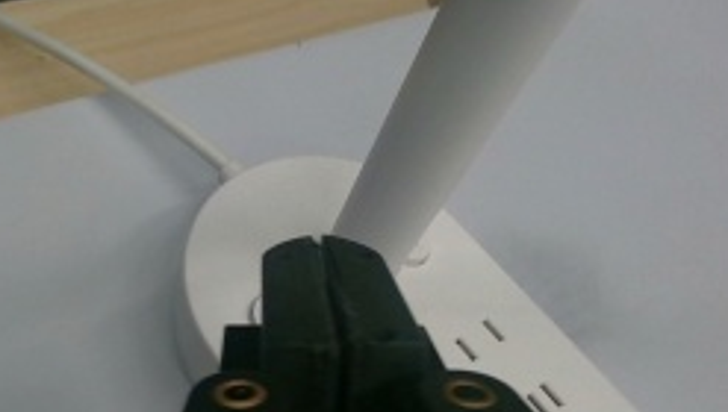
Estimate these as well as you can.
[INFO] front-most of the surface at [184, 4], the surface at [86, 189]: The surface at [86, 189]
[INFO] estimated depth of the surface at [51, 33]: 28.9 centimetres
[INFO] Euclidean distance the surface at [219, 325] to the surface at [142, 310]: 4.1 centimetres
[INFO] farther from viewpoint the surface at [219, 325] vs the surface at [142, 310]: The surface at [142, 310]
